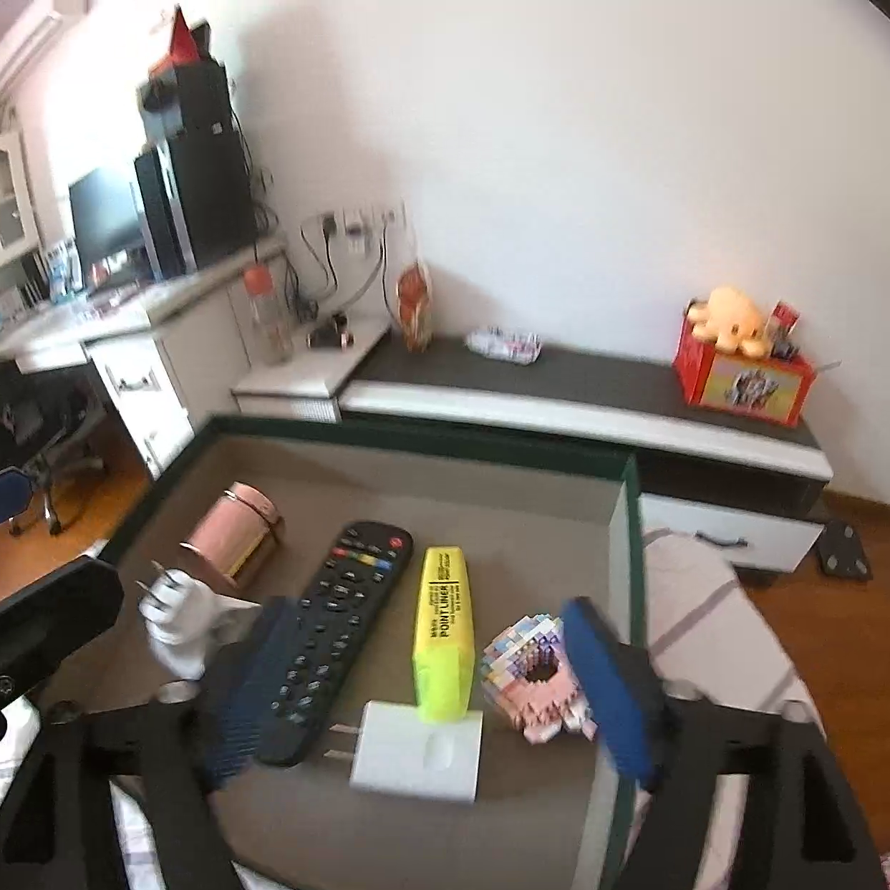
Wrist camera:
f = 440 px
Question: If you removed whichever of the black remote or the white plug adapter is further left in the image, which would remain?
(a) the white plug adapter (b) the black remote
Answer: b

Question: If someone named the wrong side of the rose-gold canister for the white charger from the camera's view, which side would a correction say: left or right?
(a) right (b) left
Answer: a

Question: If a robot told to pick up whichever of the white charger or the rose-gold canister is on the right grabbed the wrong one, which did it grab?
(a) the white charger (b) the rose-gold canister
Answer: b

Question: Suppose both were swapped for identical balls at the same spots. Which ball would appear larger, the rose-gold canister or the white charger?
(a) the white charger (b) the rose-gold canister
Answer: a

